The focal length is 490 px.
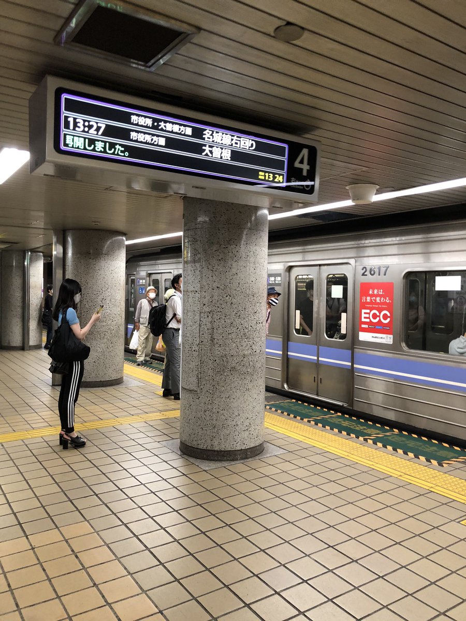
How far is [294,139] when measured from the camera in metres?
3.65

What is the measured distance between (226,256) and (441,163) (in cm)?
217

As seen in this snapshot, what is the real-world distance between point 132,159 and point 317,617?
280 centimetres

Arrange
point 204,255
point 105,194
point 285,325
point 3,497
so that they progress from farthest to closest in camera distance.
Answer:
point 285,325
point 105,194
point 204,255
point 3,497

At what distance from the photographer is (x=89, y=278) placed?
8.66 m

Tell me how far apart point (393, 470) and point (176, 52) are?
422cm

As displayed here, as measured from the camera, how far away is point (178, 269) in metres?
11.9

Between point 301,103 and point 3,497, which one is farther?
point 3,497

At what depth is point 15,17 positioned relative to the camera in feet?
7.52

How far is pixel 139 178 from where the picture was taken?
3025mm

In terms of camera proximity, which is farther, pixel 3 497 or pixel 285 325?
pixel 285 325

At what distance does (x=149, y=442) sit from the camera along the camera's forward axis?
5.61 meters

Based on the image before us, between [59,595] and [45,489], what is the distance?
1600mm

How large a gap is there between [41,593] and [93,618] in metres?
0.42

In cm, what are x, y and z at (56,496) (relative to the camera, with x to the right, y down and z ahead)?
(-149, 156, 410)

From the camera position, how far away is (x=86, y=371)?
862 centimetres

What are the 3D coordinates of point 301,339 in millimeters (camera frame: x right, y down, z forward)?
(1151, 482, 8180)

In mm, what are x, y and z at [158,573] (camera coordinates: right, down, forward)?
(-462, 1626, 3012)

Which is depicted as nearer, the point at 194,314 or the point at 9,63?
the point at 9,63

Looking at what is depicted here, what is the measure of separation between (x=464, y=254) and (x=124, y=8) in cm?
481

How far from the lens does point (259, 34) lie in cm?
245

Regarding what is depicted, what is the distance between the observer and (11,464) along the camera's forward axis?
4.82 meters

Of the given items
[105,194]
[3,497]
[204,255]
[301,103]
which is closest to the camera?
[301,103]
